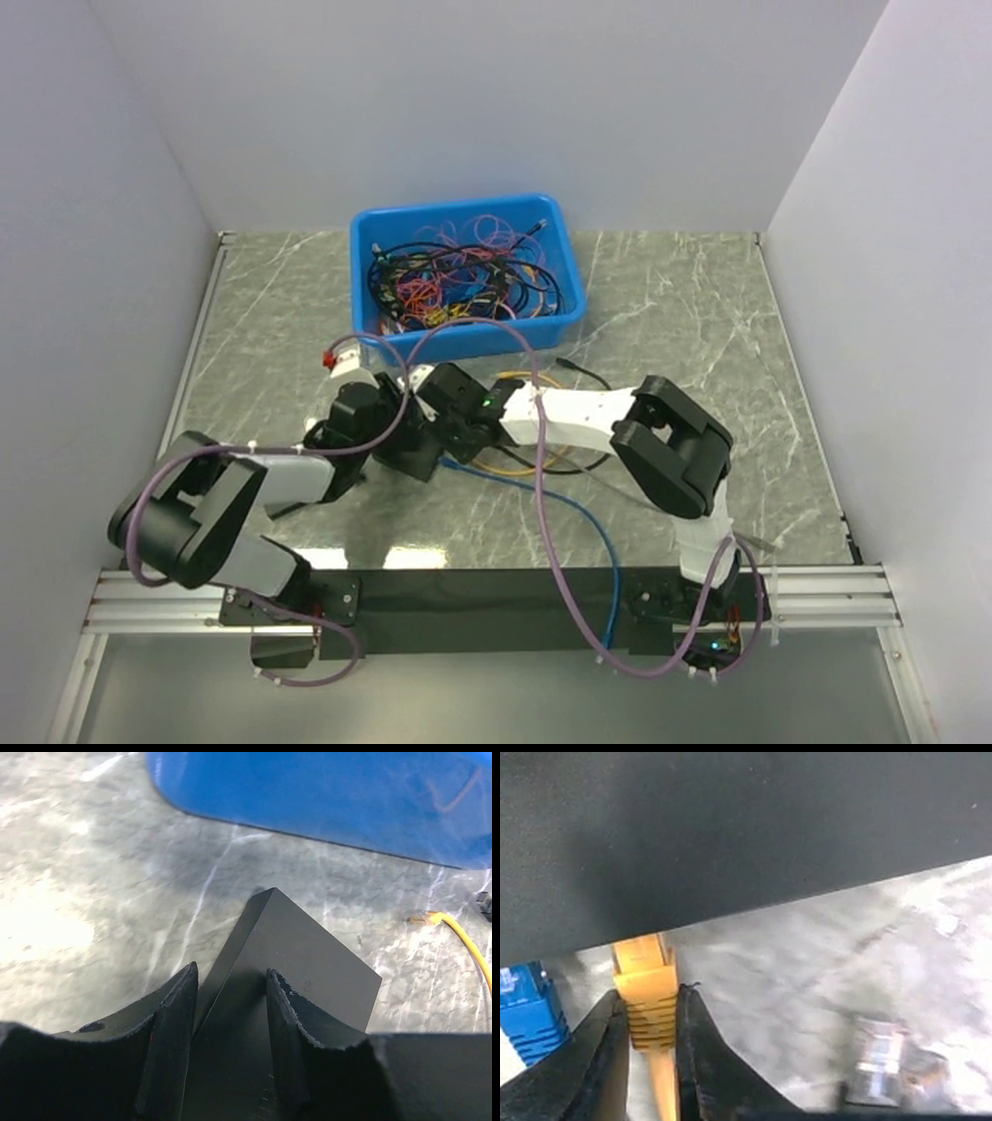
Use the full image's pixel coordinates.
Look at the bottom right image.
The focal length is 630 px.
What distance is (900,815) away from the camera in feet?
0.381

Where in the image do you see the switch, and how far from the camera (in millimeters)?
[678,753], 106 millimeters

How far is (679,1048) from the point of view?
0.105 meters

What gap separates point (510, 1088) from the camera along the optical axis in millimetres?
85

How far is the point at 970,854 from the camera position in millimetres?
122

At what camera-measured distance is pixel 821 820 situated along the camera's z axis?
11.4 centimetres

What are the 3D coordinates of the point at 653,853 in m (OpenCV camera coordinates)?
(-0.017, -0.015, 0.113)

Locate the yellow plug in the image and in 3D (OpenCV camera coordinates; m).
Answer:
(648, 968), at (-0.021, 0.007, 0.135)

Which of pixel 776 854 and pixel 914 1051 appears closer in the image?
pixel 776 854

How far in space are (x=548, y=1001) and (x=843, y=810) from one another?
7.4cm

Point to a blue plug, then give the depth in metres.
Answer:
[526, 998], 0.132 metres

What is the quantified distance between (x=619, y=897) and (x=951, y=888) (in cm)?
7.8

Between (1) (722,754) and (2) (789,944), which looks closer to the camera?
(1) (722,754)

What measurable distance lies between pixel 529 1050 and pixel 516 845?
51 millimetres

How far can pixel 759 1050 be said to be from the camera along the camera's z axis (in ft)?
0.529

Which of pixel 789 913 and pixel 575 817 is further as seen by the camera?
pixel 789 913

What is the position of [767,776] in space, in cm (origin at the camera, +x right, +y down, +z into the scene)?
(0.4, -2.8, 11.0)

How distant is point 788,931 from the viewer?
15.0cm

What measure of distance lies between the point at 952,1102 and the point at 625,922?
102mm

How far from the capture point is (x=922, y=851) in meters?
0.120
